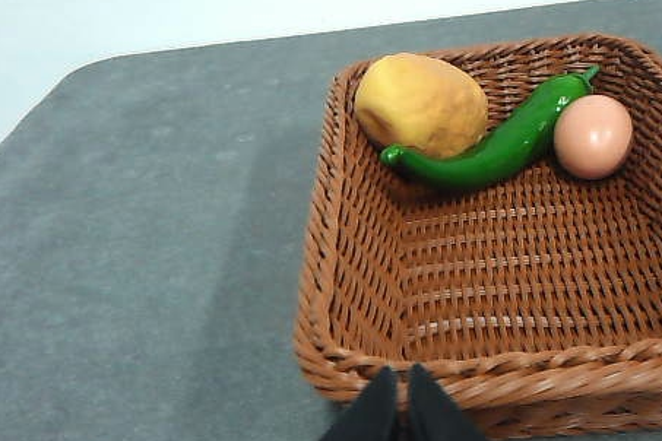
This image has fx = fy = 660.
Query: If this photo were rotated a quarter turn counterclockwise, would the egg located at (595, 136) end up below or above the orange-yellow fruit located at (421, 104)?
Result: Above
Query: To reach the green pepper located at (503, 142) from the image centre, should the gripper move away from or towards the image's right edge?
Result: Towards
Query: If the egg located at (595, 136) were exchanged with the orange-yellow fruit located at (421, 104), would the egg located at (595, 136) have to travel leftward in the camera's view?
Result: Yes
